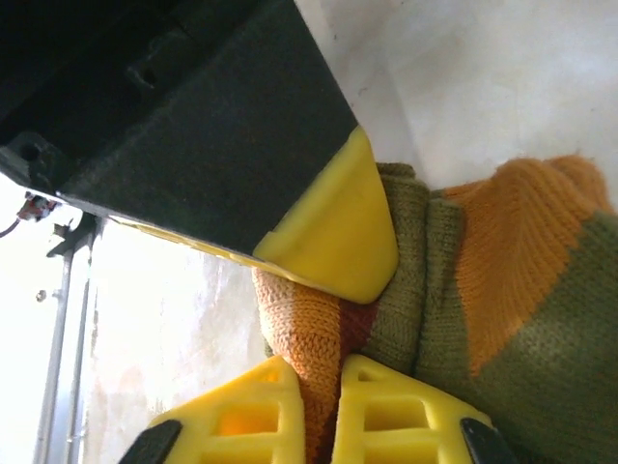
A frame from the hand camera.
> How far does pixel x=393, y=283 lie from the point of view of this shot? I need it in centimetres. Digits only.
9.4
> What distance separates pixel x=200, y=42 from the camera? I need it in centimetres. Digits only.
6.7
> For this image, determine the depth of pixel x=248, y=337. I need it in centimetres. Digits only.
14.1
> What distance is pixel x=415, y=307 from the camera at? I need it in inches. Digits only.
3.6
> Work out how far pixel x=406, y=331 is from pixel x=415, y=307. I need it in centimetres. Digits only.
0.6
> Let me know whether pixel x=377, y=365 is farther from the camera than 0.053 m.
yes
